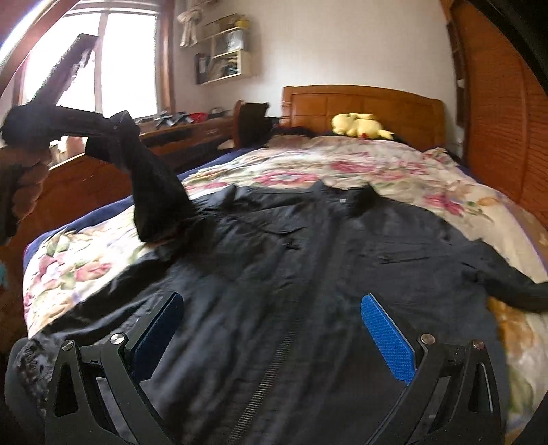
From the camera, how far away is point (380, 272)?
29.1 cm

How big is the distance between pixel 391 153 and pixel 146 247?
135.5 cm

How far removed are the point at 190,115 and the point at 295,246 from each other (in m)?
1.71

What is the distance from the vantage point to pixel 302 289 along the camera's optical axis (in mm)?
270

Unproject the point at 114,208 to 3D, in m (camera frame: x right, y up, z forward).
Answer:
(-0.543, 0.090, 0.556)

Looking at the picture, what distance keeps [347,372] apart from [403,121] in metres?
1.80

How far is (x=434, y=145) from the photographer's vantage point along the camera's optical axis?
1220mm

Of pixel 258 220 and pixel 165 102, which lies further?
pixel 165 102

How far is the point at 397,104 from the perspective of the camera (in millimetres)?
1246

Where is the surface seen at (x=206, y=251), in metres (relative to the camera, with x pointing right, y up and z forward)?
(-0.117, -0.028, 0.345)

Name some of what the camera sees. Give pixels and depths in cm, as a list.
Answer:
- yellow plush toy [356,124]: 133.2 cm
- wooden headboard [359,102]: 137.5 cm
- large black jacket [308,274]: 29.9 cm
- floral bedspread [393,167]: 88.0 cm

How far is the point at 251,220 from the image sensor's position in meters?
0.42

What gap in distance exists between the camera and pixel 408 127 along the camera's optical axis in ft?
4.19

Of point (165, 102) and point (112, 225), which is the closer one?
point (112, 225)

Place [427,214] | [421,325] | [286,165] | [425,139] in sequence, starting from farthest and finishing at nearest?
1. [425,139]
2. [286,165]
3. [427,214]
4. [421,325]

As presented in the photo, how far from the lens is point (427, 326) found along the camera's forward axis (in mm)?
191

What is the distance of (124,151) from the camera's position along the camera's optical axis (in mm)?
209

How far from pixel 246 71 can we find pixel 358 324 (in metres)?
2.11
